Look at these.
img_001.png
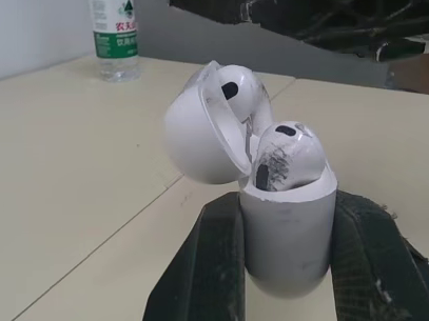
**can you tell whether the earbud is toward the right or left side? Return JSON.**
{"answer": "right"}

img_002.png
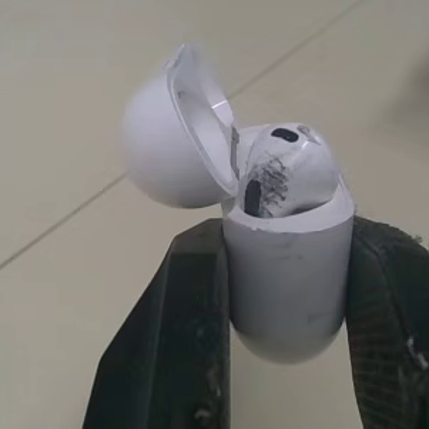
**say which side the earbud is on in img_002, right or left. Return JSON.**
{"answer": "right"}

